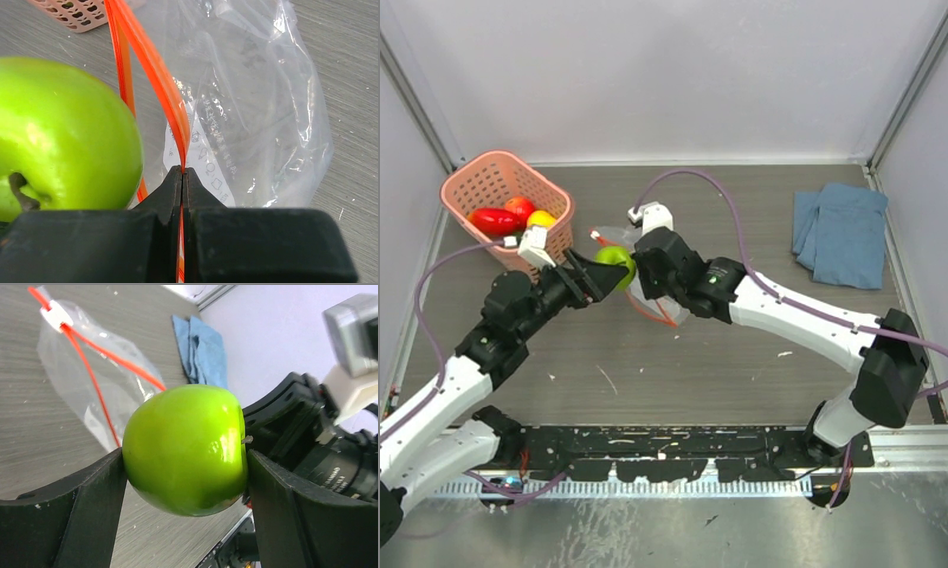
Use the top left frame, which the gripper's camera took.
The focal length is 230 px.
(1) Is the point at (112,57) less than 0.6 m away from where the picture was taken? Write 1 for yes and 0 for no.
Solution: 1
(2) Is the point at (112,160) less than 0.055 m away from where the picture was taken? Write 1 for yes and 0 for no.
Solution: 0
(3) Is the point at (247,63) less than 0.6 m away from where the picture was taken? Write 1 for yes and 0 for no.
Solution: 1
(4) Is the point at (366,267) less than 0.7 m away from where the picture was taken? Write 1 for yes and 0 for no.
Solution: 1
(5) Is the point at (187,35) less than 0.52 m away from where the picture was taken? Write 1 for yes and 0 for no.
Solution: 1
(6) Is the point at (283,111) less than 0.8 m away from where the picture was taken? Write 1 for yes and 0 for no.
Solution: 1
